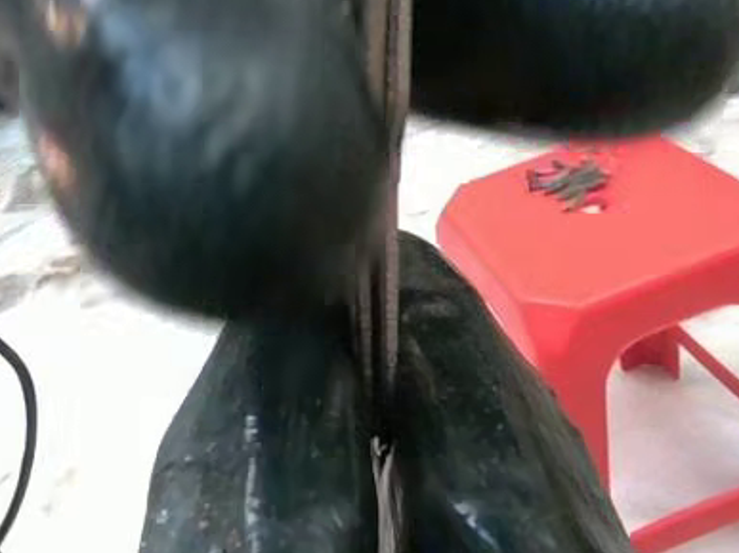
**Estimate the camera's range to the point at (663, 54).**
Roughly 6.6cm

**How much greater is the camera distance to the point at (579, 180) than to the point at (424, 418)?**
Roughly 74.1cm

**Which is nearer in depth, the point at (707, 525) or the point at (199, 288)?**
The point at (199, 288)

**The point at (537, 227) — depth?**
Roughly 76.3cm

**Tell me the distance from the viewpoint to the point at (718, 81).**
Roughly 6.7cm

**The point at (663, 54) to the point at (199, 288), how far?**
Roughly 4.4cm

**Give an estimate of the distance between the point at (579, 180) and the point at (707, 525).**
Roughly 38.3cm

